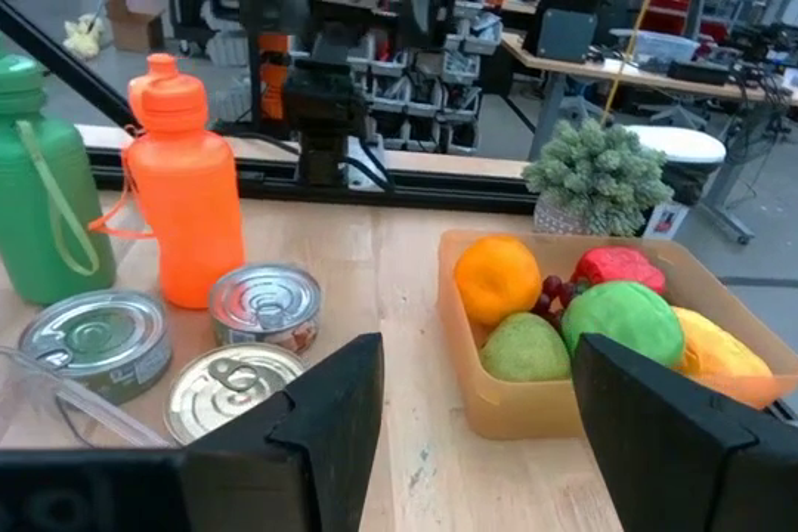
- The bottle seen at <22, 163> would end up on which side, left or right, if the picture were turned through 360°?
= left
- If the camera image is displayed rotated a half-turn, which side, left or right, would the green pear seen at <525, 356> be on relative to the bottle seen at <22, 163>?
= left
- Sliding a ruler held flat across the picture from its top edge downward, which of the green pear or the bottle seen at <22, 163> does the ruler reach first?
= the bottle
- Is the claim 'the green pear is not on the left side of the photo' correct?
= yes
